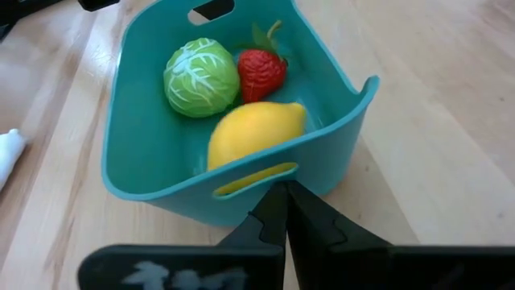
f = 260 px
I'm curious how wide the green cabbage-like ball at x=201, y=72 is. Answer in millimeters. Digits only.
45
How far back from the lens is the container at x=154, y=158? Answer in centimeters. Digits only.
13.4
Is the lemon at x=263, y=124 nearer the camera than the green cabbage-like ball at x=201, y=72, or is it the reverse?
lemon
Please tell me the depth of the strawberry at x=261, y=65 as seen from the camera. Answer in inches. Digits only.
6.2
